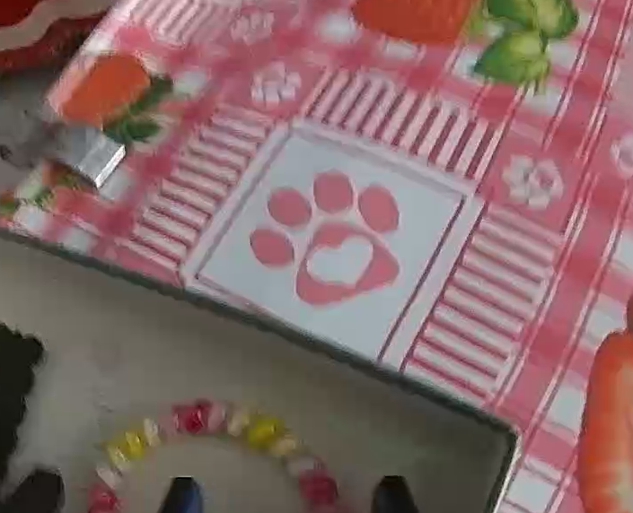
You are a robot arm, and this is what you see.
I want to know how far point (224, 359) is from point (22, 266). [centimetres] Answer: 8.1 cm or so.
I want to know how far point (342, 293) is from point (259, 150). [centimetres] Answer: 6.2 cm or so.
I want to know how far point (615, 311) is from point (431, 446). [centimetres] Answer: 7.0 cm or so.
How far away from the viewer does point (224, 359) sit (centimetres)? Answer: That's 14.9 cm.
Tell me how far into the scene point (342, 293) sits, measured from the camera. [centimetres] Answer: 16.3 cm from the camera.
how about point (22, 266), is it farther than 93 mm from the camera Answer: Yes
